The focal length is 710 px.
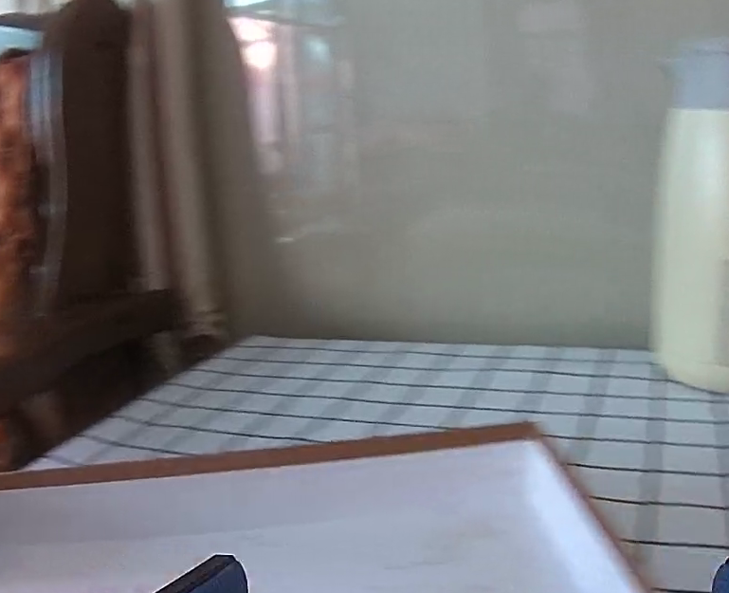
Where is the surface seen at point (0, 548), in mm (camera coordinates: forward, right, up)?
(348, -214, -133)

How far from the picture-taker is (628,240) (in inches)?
24.35

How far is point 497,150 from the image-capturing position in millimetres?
656

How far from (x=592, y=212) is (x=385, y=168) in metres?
0.21

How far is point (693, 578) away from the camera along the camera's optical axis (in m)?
0.28

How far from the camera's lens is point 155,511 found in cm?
35.5

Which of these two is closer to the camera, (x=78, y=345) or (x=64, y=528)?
(x=64, y=528)

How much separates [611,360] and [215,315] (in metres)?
0.44

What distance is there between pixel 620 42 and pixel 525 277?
0.24 metres

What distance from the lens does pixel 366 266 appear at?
73.5 cm

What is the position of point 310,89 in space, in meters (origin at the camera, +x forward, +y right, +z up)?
(0.722, -0.061, 0.217)

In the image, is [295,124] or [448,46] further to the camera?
[295,124]

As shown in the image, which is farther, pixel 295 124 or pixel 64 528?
pixel 295 124

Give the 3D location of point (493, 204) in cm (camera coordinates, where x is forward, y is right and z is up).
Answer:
(66.7, 12.1, 8.9)

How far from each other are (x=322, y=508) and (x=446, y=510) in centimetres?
6.5

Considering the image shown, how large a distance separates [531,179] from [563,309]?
5.04 inches

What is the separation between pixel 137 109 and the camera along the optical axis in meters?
0.74

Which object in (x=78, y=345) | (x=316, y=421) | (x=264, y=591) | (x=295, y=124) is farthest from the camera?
(x=295, y=124)

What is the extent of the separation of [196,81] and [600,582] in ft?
2.27

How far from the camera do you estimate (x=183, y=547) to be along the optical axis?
34.5 centimetres

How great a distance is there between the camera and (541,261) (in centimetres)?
65.7

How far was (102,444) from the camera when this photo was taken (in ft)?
1.66

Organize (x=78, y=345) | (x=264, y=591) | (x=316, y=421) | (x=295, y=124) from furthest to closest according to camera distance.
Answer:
(x=295, y=124), (x=78, y=345), (x=316, y=421), (x=264, y=591)
